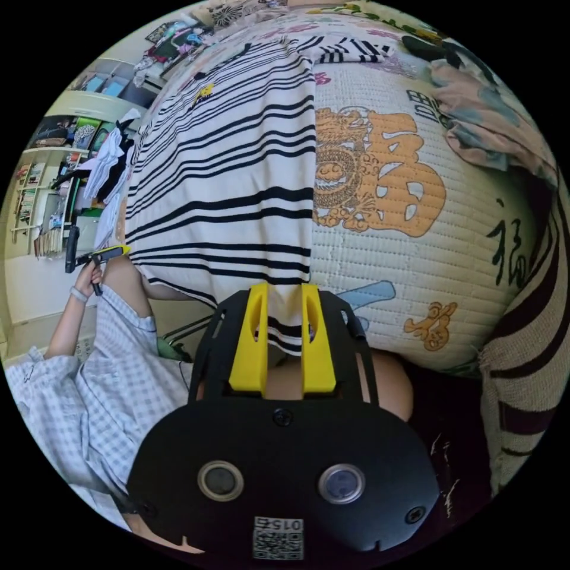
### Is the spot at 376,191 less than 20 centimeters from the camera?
Yes.

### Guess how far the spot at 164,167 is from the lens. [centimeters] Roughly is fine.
About 22 centimeters.

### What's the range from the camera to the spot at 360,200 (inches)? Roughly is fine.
I'd estimate 5 inches.

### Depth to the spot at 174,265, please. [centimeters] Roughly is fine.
23 centimeters or so.

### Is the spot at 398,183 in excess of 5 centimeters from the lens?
Yes.

